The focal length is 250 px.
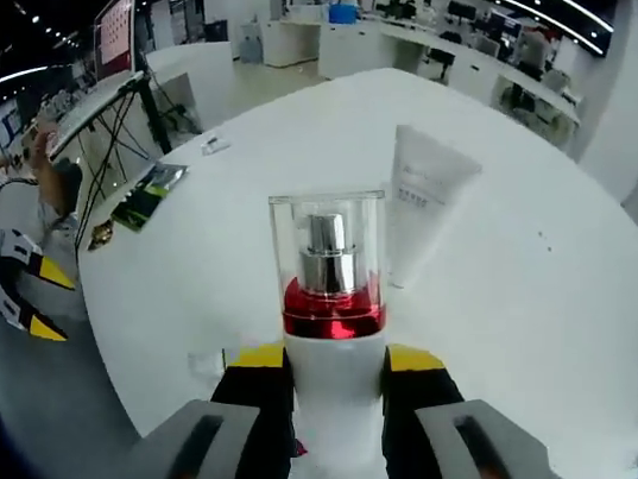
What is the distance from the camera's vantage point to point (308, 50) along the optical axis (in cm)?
296.5

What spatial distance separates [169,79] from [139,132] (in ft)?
1.455

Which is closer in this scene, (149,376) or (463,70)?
(149,376)

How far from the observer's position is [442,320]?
248 millimetres

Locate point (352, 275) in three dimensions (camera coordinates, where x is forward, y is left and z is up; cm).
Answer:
(8.1, -1.1, -1.2)

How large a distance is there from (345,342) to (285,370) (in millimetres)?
27

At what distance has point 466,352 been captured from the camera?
22.2 cm

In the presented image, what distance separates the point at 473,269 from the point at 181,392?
1.251 feet

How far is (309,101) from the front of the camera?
22.65 inches

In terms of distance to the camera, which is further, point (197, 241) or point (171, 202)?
point (171, 202)

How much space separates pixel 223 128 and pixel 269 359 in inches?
21.53

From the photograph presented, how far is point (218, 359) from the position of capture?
206 mm

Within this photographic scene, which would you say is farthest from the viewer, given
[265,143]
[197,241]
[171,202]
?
[265,143]

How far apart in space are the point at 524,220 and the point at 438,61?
320.6 centimetres

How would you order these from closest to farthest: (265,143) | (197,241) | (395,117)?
1. (197,241)
2. (265,143)
3. (395,117)

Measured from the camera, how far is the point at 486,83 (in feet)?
4.501

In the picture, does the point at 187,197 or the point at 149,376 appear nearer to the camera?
the point at 149,376

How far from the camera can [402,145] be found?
146mm

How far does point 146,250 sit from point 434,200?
14.69 inches

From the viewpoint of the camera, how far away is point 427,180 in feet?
0.485

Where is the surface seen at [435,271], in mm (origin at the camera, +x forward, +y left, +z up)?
(285, -143, -40)

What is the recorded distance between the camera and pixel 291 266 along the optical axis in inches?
3.43

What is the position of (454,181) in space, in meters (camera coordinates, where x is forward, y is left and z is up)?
(0.136, -0.083, 0.036)
